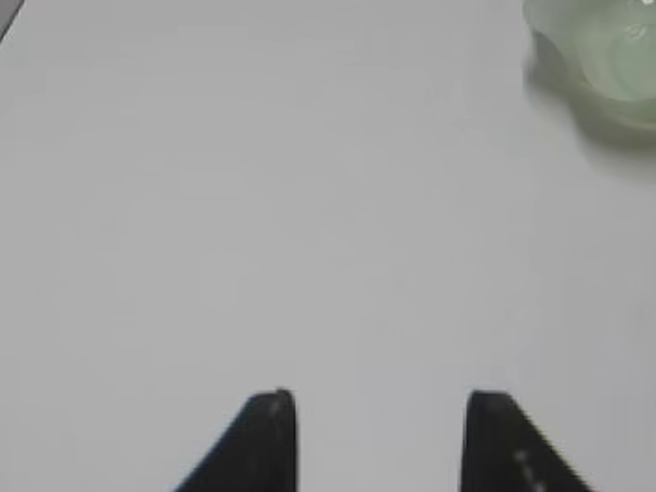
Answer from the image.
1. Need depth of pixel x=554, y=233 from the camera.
46.9 centimeters
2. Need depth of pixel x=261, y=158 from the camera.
51.6 centimeters
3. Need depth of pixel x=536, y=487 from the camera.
9.2 centimeters
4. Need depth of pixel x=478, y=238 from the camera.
46.8 centimeters
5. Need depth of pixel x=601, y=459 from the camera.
38.1 centimeters
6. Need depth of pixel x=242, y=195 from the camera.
49.6 centimeters
